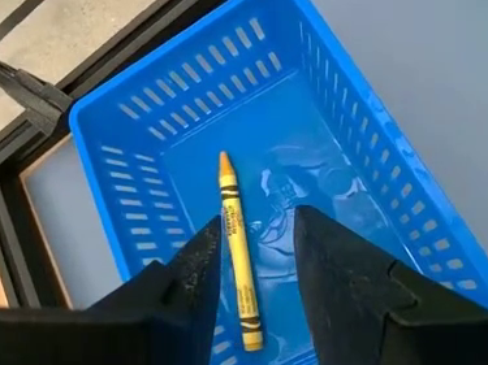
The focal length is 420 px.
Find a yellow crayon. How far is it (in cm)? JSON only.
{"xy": [236, 240], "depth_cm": 19.6}
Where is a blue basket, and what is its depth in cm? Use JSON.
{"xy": [401, 209], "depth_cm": 15.7}
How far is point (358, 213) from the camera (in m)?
0.187
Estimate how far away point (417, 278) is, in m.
0.066
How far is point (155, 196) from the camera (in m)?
0.203
